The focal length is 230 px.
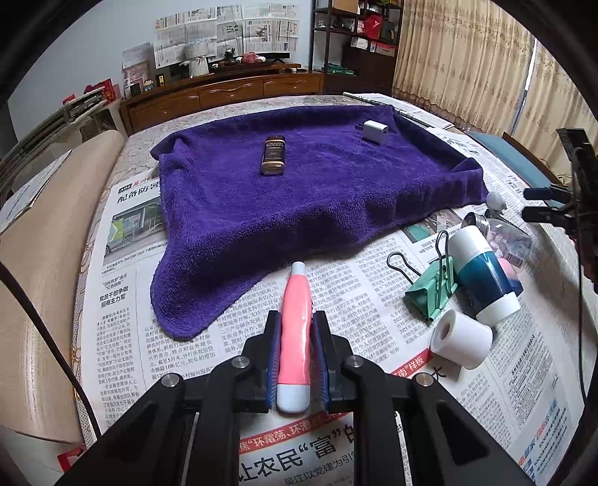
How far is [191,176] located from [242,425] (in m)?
0.181

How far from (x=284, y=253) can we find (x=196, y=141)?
0.190 meters

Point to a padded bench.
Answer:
(37, 262)

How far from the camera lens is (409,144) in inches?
11.05

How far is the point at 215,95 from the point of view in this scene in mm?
1465

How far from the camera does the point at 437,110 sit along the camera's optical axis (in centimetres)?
180.3

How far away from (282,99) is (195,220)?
0.451 m

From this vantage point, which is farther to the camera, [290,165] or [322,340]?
[290,165]

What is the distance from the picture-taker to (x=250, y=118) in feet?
0.824

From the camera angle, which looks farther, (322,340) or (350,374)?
(322,340)

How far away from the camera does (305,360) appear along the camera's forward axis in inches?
4.18

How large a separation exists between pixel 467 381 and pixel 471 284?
0.219 feet

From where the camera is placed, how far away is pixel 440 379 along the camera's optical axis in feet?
0.343

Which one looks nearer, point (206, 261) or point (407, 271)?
point (206, 261)

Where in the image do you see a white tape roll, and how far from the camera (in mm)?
(460, 338), 94 mm

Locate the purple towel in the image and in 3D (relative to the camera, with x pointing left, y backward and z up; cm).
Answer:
[318, 187], at (-2.1, -20.0, 6.5)

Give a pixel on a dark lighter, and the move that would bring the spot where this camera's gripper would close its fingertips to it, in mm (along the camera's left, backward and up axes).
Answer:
(274, 155), offset (21, -87, 141)

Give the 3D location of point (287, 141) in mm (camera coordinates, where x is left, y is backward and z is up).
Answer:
(10, -259, 147)

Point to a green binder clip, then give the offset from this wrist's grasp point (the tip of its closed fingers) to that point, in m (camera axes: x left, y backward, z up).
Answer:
(434, 288), offset (-0.086, 0.008, 0.017)

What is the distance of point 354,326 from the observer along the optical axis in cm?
12.7

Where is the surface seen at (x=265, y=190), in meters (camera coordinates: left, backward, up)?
(0.026, -0.196, 0.061)

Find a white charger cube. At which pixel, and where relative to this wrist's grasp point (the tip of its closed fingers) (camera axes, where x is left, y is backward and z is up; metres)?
[375,131], offset (-0.107, -0.129, 0.207)

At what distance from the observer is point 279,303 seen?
0.136 metres
